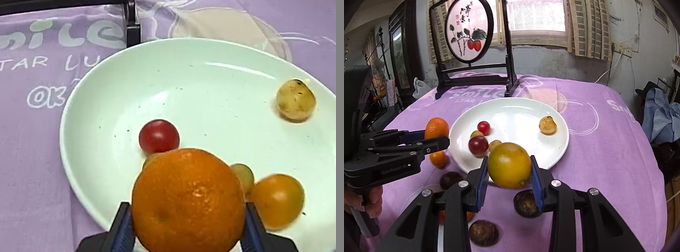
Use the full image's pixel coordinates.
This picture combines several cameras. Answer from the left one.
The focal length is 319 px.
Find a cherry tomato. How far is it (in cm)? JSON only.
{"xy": [159, 136], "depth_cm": 23.0}
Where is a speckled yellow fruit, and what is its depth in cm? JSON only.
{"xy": [297, 99], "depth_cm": 28.0}
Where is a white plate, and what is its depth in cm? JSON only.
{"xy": [212, 79], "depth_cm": 32.2}
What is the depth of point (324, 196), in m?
0.23
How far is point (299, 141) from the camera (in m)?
0.28
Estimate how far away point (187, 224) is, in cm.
9.8
